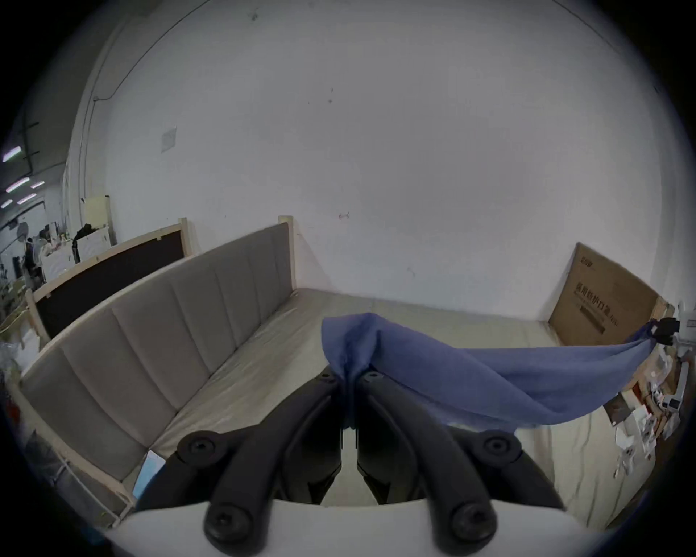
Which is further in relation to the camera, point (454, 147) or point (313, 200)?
point (313, 200)

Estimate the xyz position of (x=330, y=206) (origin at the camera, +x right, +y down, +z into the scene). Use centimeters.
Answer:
(-8.2, -32.8, 88.3)

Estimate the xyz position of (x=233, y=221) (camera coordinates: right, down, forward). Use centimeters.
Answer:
(-65.5, -32.8, 102.9)

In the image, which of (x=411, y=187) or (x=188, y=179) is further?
(x=188, y=179)

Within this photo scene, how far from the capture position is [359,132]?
2.358 ft

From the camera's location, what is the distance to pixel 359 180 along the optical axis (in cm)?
80.9

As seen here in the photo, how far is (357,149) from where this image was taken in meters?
0.753

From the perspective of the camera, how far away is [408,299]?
0.980 m

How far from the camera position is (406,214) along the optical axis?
82.3 cm

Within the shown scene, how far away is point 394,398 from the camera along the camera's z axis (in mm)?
73

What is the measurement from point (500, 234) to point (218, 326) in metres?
1.145

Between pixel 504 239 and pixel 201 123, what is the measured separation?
5.819ft

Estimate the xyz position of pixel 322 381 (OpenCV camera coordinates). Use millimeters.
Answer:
(-12, 48, 90)

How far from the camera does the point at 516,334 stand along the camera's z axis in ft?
2.413

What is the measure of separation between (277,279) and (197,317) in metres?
0.431

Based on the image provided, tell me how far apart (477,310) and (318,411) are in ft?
3.540

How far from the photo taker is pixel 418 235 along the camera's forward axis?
0.845 meters

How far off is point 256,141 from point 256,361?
992mm

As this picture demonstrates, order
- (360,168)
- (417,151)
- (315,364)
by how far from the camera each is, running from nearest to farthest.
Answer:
(315,364) → (417,151) → (360,168)

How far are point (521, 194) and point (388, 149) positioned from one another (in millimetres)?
619

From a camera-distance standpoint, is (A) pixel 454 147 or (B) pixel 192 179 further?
(B) pixel 192 179

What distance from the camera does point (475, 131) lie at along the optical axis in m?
0.594

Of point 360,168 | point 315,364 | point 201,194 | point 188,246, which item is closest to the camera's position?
point 315,364
